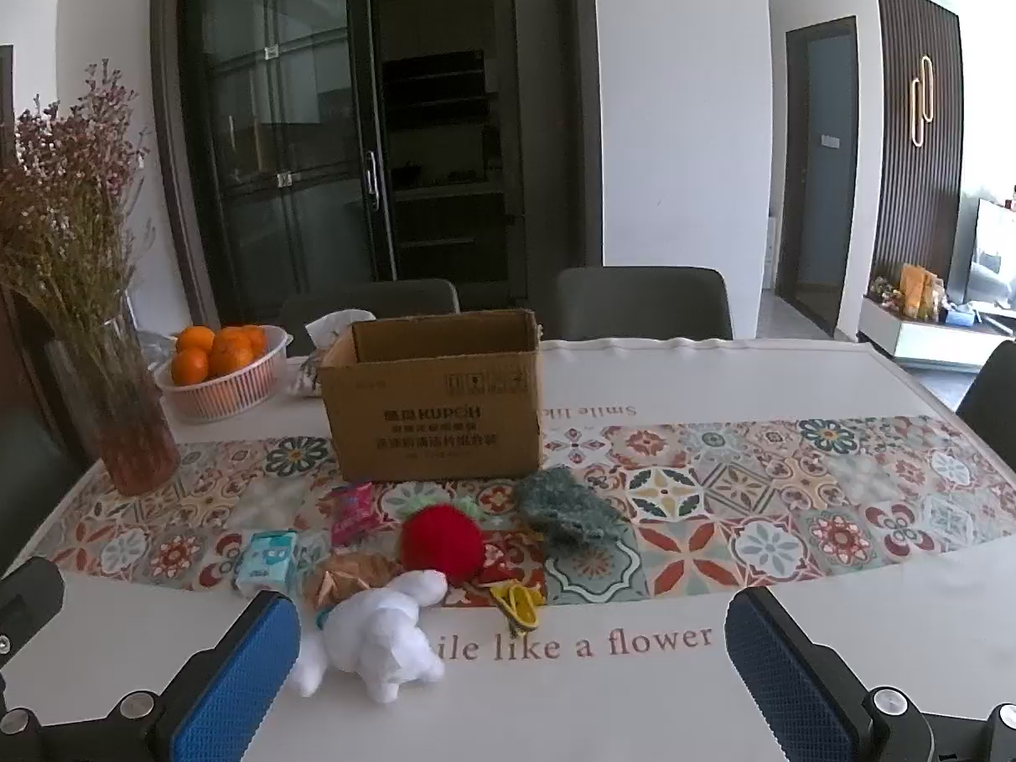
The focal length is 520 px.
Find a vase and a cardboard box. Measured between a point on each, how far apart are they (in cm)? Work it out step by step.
Vase: at (118, 412), depth: about 54.2 cm
Cardboard box: at (426, 397), depth: about 53.3 cm
Difference in the image plane: about 43.4 cm
Depth difference = 54.2 - 53.3 = 0.9 cm
Distance = sqrt(difference in the image plane^2 + depth difference^2) = sqrt(43.4^2 + 0.9^2) = 43.4 cm
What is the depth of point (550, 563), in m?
0.48
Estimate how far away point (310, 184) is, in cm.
160.5
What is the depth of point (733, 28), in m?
1.16
